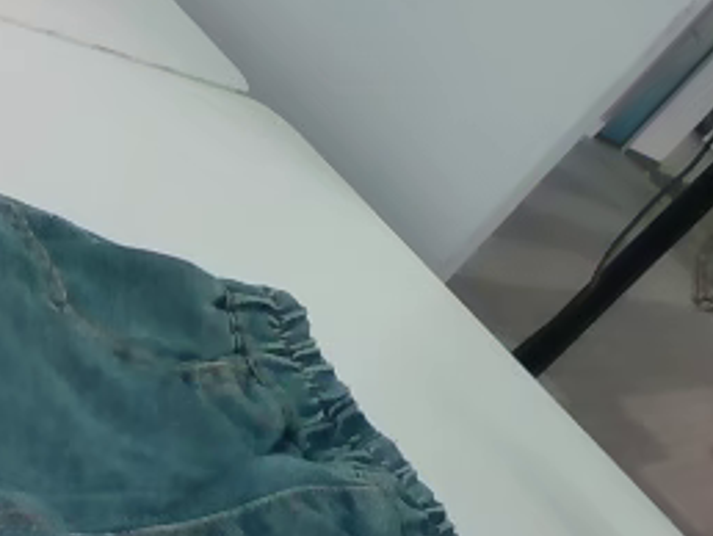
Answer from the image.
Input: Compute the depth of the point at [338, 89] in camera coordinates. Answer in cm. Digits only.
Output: 99.8
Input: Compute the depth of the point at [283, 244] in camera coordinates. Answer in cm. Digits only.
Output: 76.8
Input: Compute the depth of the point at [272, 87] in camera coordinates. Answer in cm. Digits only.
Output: 101.2
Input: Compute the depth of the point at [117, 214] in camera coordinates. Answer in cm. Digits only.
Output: 64.1
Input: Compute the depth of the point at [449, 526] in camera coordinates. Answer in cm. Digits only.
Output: 51.2
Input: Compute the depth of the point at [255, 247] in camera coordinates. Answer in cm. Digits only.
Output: 73.6
